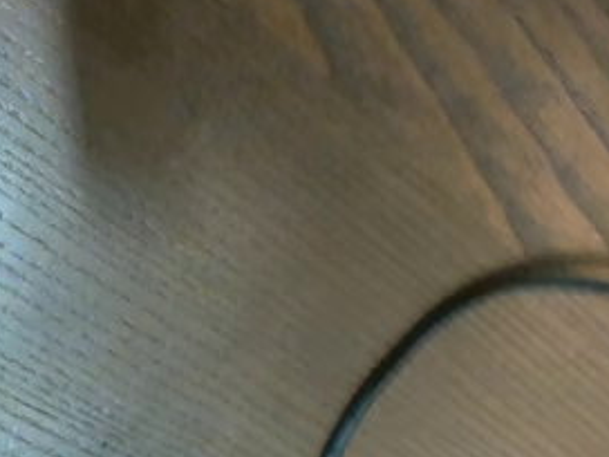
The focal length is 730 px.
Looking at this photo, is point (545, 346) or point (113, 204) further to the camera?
point (545, 346)

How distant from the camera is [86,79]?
167mm

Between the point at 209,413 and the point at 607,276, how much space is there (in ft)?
0.418

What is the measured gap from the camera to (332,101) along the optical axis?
183 mm

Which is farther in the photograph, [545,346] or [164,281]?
[545,346]

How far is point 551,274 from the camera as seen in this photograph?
0.217 metres

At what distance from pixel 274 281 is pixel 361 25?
0.068 m

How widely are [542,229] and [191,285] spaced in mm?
102

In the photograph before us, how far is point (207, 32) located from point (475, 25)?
68 millimetres

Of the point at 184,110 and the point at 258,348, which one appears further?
the point at 258,348

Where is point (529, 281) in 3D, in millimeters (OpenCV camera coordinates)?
(67, 16, 215)

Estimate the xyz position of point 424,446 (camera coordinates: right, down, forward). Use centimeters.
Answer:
(3.8, 6.9, 22.5)

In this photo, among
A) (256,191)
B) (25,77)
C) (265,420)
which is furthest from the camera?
(265,420)

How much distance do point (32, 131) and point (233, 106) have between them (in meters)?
0.047

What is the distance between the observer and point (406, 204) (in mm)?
197

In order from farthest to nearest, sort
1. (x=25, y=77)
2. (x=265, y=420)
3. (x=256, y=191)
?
1. (x=265, y=420)
2. (x=256, y=191)
3. (x=25, y=77)

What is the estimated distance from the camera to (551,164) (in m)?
0.205

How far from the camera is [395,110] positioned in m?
0.188

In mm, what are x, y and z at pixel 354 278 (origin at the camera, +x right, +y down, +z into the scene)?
(14, 14, 200)

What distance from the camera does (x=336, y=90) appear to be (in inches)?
7.19

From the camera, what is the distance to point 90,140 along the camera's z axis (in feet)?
0.560

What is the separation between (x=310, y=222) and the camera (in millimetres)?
191

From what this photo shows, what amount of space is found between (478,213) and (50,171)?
0.113m
